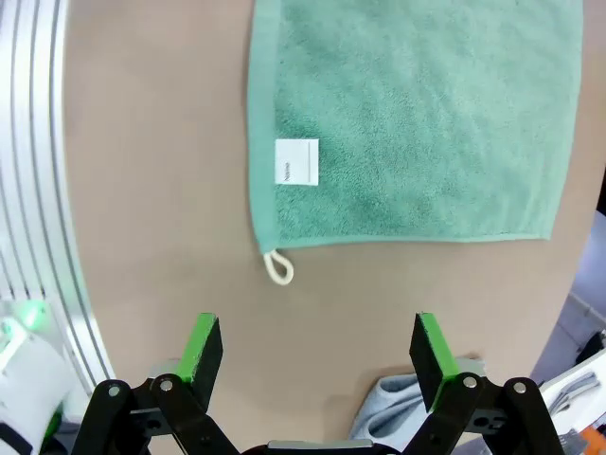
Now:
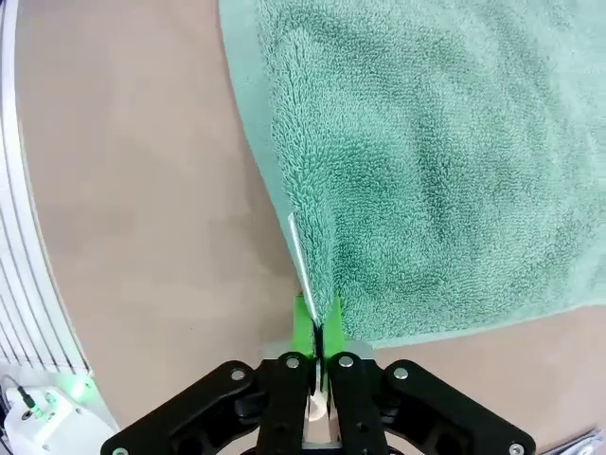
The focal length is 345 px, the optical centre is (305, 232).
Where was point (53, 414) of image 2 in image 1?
[9, 342]
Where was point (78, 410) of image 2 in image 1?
[31, 337]
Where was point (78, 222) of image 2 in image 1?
[99, 142]
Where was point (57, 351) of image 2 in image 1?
[15, 278]
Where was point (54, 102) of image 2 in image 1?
[94, 54]
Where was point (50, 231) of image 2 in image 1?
[73, 149]
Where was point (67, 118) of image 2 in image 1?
[104, 66]
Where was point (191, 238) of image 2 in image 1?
[185, 158]
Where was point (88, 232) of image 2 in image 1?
[107, 150]
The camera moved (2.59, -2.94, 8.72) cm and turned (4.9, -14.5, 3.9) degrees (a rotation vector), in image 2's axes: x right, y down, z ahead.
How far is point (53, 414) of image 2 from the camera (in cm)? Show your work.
Match in image 1: (9, 342)
Lens distortion: too large to triangulate
Depth ≈ 31.2 cm
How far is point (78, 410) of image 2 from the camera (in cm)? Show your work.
Match in image 1: (31, 337)
Lens distortion: too large to triangulate
Depth ≈ 33.7 cm
